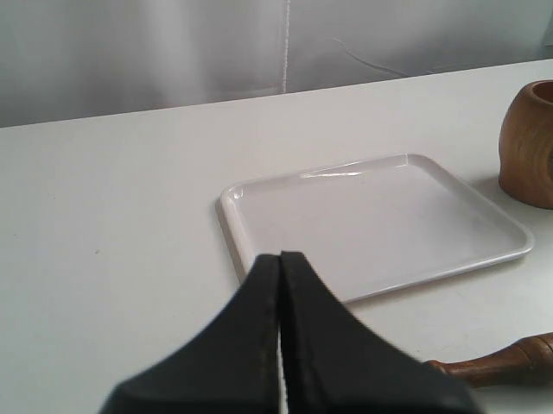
Operator: So how far away from us is the spot at column 68, row 388 in this picture (millimeters)? Leave out the unit.
Robot: 323
Operator: So how far away from us is the spot at column 223, row 47 in this picture (millimeters)? Leave out the unit.
Robot: 659
Operator: So how far away from us is the spot at column 170, row 310 in this picture (millimeters)? Leave out the unit.
Robot: 357
Operator: So how far away from us is the spot at column 129, row 188 in this picture (millimeters)? Leave out the unit.
Robot: 505
Operator: So how far away from us is the spot at column 56, row 67 in this picture (millimeters)? Leave out the unit.
Robot: 653
Operator: So how far away from us is the spot at column 363, row 233 in this picture (millimeters)? Leave out the unit.
Robot: 395
